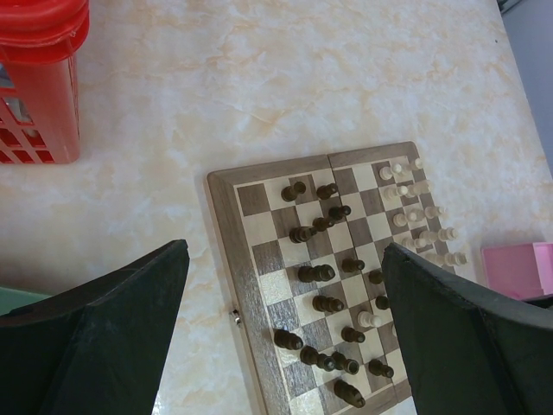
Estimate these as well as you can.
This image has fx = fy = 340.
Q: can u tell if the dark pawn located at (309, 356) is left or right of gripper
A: right
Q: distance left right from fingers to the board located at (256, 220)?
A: left: 2.8 centimeters
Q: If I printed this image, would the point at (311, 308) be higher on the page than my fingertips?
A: no
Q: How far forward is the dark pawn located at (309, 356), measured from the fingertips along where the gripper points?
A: about 1.9 centimeters
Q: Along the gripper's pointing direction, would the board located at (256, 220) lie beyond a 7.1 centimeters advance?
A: yes
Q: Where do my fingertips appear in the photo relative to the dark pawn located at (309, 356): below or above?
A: above
